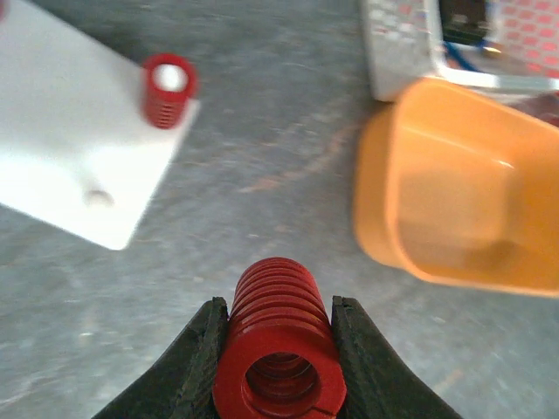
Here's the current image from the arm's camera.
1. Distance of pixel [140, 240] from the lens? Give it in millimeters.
About 243 millimeters
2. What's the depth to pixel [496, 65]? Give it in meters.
About 0.391 meters
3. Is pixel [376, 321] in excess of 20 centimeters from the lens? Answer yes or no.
Yes
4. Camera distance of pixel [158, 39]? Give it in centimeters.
About 26.1 centimeters
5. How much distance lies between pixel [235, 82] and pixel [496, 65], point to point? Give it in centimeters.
About 31.3 centimeters
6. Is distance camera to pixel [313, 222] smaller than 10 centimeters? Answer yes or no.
No
